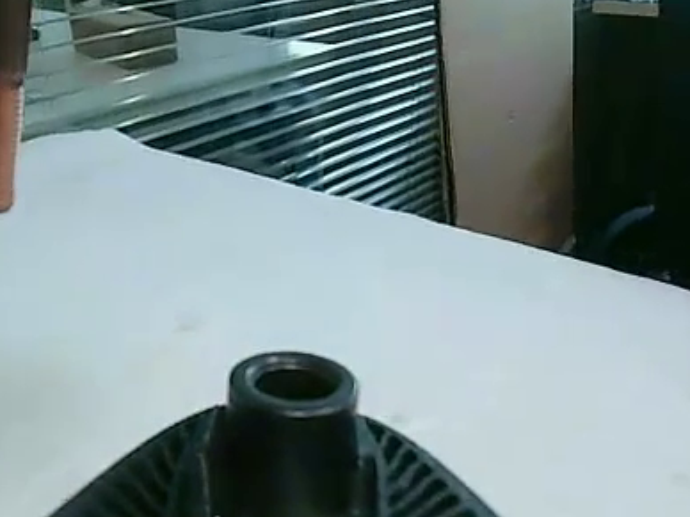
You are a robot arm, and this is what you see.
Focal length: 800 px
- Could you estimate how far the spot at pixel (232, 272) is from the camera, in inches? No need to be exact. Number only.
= 21
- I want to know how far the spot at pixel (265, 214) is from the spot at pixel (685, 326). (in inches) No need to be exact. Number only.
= 12
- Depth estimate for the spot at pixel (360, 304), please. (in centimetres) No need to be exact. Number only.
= 49
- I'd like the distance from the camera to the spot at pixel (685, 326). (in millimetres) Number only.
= 472
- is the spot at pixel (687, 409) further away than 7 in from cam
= Yes.
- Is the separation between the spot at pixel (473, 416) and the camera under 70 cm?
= Yes.
